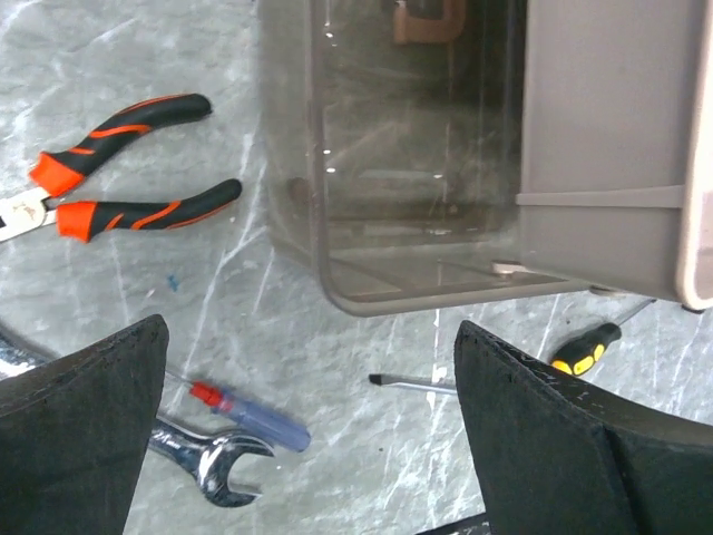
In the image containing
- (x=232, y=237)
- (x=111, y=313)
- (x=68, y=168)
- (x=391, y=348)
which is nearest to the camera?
(x=68, y=168)

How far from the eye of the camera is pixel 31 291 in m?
0.235

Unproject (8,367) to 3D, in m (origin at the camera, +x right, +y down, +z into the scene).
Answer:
(-0.174, 0.050, 0.229)

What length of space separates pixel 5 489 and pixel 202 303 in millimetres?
211

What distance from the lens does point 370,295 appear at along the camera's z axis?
0.215m

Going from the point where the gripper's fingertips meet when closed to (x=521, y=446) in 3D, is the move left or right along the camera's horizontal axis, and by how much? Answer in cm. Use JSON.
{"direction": "right", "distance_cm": 4.7}

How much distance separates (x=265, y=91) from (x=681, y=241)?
0.243m

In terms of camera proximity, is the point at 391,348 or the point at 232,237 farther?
the point at 391,348

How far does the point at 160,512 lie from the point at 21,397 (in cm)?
24.1

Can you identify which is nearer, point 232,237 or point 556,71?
point 556,71

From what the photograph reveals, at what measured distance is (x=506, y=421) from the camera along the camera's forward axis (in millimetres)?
105

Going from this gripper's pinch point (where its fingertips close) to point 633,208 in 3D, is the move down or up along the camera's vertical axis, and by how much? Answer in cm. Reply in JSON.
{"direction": "up", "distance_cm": 3.0}

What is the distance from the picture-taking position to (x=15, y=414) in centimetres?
7.3

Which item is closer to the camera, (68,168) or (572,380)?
(572,380)

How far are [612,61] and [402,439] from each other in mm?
311

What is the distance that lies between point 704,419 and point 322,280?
58.6cm

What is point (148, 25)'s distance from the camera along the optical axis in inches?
9.77

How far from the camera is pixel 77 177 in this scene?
0.226 m

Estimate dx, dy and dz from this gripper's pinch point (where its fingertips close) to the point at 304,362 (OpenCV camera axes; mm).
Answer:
(-20, 44, 166)

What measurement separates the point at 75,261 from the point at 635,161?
250 millimetres

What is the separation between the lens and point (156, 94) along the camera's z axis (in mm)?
254

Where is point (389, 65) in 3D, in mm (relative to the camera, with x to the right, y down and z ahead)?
(21, -134, 321)

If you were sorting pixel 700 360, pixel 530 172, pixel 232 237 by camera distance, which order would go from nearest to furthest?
pixel 530 172, pixel 232 237, pixel 700 360

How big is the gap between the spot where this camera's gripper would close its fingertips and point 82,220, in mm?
152

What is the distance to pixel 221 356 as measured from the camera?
0.942ft

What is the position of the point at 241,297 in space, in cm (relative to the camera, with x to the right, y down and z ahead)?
(-7.0, 1.8, 28.9)

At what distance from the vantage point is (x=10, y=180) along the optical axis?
0.226 m
